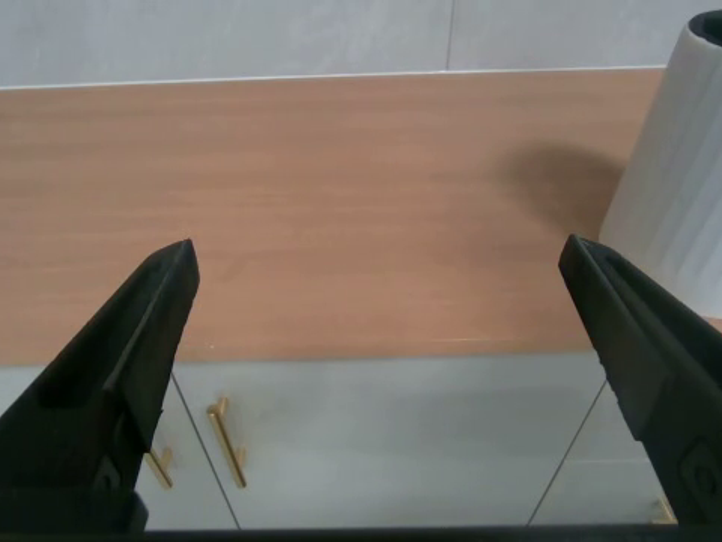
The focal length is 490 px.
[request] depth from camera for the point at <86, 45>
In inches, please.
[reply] Estimated at 29.9 in.
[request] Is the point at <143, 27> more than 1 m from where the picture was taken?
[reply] No
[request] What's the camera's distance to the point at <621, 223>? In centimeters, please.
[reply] Somewhere near 42.3 cm.
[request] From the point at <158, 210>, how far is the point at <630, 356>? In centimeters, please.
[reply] roughly 52.2 cm
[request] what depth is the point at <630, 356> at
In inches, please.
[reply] Estimated at 3.9 in.
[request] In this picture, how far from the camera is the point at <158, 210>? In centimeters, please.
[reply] That's 53.4 cm.
